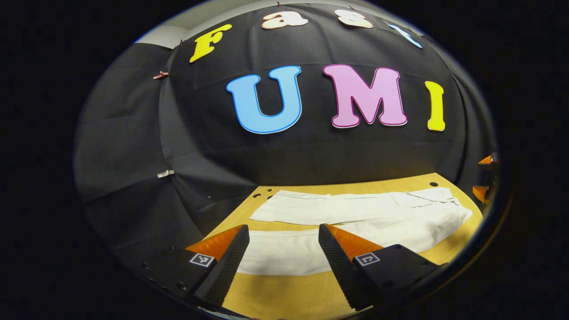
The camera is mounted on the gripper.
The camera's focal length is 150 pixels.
range to the spot at pixel (370, 134) = 50.0 cm
the spot at pixel (291, 182) to the spot at pixel (266, 226) straight line = 32.0 cm
the spot at pixel (369, 134) range from camera = 50.1 cm
the spot at pixel (379, 198) vs the spot at pixel (291, 182) closest = the spot at pixel (379, 198)
